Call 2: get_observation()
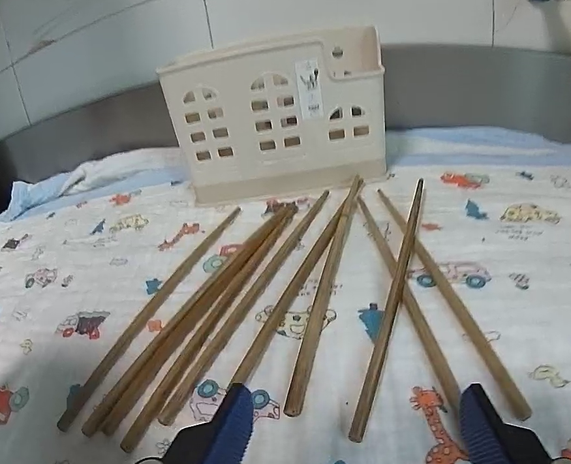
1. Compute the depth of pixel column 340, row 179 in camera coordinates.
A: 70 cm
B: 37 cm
B
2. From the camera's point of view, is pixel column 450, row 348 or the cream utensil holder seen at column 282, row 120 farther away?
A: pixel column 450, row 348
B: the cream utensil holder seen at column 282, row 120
B
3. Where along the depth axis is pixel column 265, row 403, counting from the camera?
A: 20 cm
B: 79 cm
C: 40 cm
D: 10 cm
A
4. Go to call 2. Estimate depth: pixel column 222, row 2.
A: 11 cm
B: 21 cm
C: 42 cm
C
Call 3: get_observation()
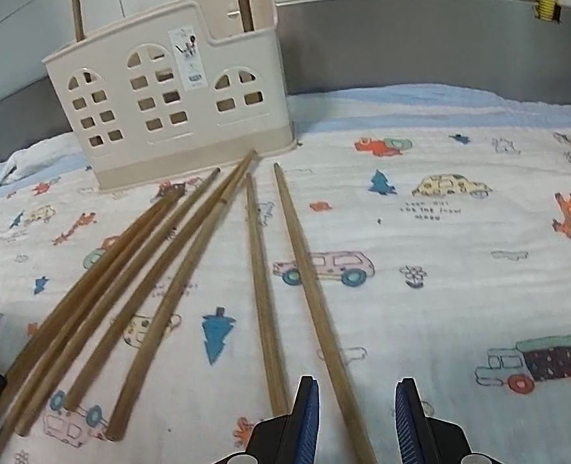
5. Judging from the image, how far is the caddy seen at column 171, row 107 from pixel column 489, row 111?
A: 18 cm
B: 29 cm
B
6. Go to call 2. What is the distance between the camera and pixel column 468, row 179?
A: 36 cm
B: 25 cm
A
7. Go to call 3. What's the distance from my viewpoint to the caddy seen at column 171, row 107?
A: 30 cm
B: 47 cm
A
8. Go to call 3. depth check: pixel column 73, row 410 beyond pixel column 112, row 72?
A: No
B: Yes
A
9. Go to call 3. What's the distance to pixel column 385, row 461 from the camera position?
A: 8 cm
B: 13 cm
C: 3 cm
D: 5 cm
B
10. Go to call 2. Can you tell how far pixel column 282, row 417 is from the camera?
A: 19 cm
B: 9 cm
A
